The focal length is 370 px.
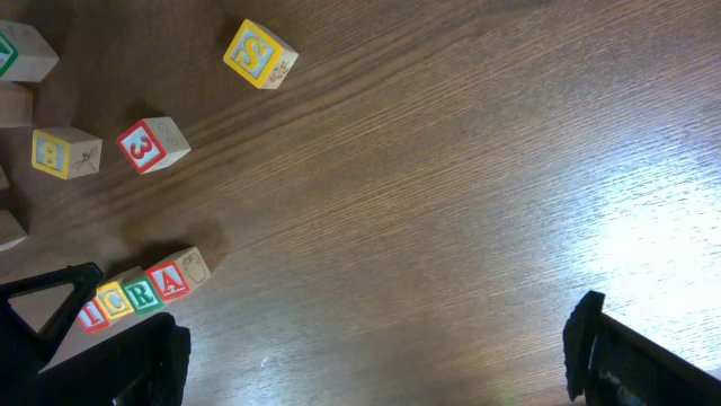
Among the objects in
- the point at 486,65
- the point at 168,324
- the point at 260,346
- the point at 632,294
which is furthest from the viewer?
the point at 260,346

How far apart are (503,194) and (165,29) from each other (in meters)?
0.272

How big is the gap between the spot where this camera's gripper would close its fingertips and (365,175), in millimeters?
184

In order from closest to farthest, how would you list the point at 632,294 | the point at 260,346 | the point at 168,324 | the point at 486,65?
the point at 168,324 < the point at 486,65 < the point at 632,294 < the point at 260,346

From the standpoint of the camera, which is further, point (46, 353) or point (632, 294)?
point (632, 294)

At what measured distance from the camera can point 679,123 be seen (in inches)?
9.07

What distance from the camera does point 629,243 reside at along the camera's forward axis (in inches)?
10.08

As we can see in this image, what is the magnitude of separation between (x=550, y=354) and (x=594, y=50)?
0.225 meters

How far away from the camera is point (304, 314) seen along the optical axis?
313mm

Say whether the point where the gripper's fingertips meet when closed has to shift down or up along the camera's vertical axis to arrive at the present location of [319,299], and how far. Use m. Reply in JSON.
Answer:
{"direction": "down", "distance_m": 0.047}

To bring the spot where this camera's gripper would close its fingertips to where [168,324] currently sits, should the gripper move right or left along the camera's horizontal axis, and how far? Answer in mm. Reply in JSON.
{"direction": "left", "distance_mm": 44}

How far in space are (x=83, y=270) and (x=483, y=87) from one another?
33.0cm

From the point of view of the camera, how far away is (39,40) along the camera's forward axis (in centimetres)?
27.6

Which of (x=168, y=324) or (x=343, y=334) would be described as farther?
(x=343, y=334)

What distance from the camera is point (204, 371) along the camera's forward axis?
349 mm

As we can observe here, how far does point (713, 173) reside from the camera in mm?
235

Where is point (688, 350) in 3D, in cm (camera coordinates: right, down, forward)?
(24.8, 11.0, 27.1)

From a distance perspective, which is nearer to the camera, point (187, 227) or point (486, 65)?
point (486, 65)

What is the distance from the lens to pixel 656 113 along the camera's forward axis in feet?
0.757

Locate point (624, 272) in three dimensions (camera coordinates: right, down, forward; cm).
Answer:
(19.4, 5.1, 26.2)

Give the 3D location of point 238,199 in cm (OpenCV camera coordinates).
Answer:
(-9.5, -0.3, 29.2)

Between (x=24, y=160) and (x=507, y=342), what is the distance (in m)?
0.436

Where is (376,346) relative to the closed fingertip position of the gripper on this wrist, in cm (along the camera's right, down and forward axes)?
(1.7, 8.8, 21.6)

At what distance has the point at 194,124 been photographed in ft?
0.920

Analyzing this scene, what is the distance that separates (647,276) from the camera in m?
0.261

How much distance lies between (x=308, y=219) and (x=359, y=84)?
0.358 ft

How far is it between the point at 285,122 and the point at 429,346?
21.4 centimetres
